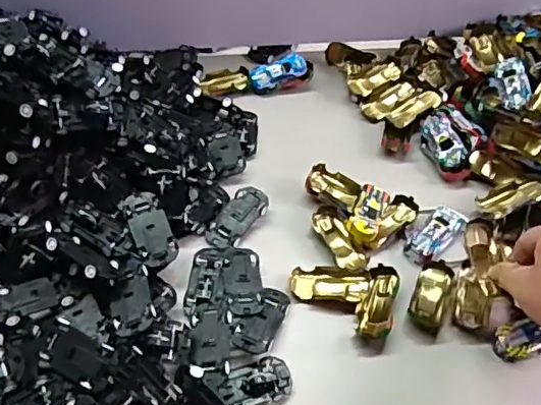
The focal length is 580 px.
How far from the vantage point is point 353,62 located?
641 millimetres

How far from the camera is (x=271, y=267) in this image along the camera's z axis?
478 mm

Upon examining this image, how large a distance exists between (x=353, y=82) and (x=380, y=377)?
0.322m

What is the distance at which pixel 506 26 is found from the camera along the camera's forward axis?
2.118 ft

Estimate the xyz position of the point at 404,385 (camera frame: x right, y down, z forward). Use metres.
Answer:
(0.098, 0.133, 0.421)

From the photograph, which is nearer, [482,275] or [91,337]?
[91,337]

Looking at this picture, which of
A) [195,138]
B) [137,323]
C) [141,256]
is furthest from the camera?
[195,138]

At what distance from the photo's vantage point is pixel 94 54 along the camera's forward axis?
1.885ft

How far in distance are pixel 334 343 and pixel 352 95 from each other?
0.931ft

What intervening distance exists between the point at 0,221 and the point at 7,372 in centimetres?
11.6

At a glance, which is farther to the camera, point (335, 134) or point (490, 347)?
point (335, 134)

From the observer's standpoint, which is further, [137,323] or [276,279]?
[276,279]

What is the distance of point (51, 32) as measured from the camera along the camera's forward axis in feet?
1.764

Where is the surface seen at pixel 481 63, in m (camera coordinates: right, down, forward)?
(0.227, -0.149, 0.620)

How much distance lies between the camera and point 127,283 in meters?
0.434

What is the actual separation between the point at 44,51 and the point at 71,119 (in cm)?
5.7

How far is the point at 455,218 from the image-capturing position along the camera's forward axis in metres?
0.503

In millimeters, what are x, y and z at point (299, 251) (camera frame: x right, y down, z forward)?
(25, 42, 496)

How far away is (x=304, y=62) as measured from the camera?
2.029 feet

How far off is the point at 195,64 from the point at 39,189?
0.794ft

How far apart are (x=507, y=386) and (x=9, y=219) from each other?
1.293 ft

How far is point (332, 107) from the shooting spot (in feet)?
2.007

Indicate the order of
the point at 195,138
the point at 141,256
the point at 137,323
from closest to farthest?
the point at 137,323, the point at 141,256, the point at 195,138
